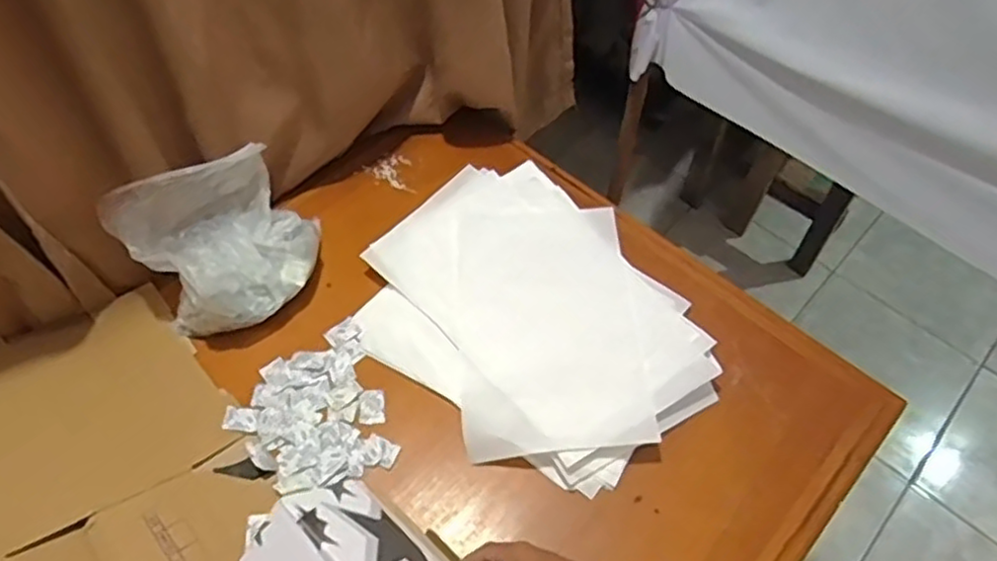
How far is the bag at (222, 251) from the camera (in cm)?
82.7
